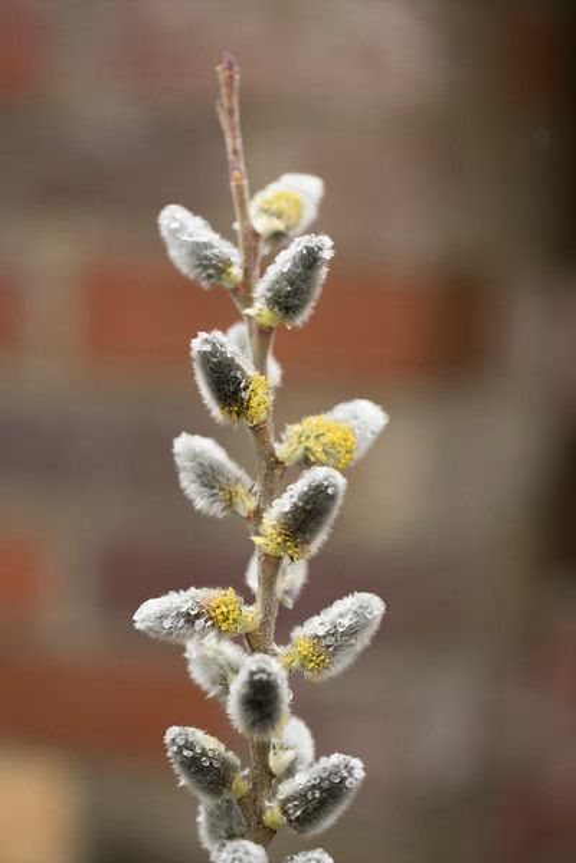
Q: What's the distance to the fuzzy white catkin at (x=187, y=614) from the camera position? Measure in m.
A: Around 0.398 m
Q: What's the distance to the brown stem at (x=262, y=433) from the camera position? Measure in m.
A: Around 0.396 m
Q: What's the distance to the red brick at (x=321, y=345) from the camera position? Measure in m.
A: Around 1.314 m
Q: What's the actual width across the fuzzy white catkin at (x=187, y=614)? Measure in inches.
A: Around 0.4 in
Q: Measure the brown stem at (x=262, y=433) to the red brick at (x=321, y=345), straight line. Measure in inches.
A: Around 36.2 in
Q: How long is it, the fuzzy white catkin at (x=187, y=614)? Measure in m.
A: Around 0.019 m
